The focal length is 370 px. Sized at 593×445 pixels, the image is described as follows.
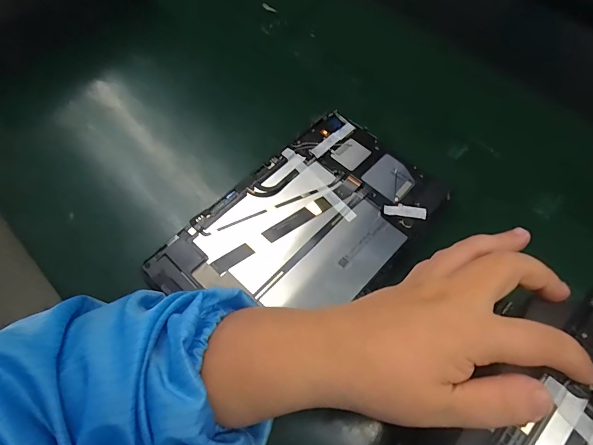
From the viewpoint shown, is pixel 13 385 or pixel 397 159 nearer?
pixel 13 385

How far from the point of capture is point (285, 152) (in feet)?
1.153

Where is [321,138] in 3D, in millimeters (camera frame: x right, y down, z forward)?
(25, -82, 364)

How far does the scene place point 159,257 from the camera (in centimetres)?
29.9

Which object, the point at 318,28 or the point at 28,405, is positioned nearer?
the point at 28,405

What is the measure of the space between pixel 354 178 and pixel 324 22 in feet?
0.899

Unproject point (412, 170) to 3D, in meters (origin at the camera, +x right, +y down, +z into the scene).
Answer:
(0.108, -0.049, 0.348)

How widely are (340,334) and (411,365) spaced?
0.121 feet

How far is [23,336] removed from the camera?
0.651 feet

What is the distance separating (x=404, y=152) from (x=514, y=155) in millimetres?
119

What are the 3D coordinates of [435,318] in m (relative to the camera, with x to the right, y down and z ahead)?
(0.069, 0.048, 0.185)

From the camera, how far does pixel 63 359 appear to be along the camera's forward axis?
20.2 centimetres

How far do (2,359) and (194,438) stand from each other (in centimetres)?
10.4

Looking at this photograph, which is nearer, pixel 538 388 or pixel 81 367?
pixel 538 388

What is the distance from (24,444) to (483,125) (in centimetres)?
45.6

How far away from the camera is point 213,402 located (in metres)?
0.198

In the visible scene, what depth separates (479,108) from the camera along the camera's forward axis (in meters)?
0.424

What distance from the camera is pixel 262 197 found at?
1.089ft

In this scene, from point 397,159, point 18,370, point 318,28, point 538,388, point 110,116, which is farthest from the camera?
point 110,116

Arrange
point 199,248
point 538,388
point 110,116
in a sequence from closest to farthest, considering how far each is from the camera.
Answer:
point 538,388 < point 199,248 < point 110,116

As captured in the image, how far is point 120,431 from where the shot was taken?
18.1cm

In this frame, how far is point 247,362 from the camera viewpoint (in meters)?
0.196

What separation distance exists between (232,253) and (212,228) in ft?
0.098
